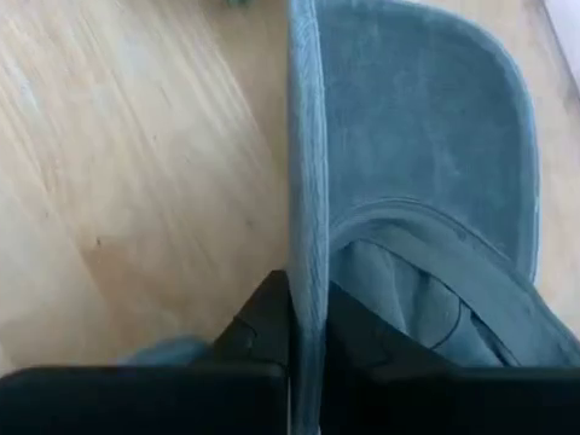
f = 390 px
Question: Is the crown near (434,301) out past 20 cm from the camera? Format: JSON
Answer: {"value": false}

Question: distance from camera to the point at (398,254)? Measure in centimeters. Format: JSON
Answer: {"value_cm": 15.8}

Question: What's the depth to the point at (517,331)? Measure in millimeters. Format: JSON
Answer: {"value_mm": 165}

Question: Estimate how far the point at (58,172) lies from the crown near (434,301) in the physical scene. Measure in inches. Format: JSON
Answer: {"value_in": 6.4}

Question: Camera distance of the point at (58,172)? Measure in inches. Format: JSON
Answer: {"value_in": 6.2}

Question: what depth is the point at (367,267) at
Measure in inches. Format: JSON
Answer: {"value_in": 6.1}

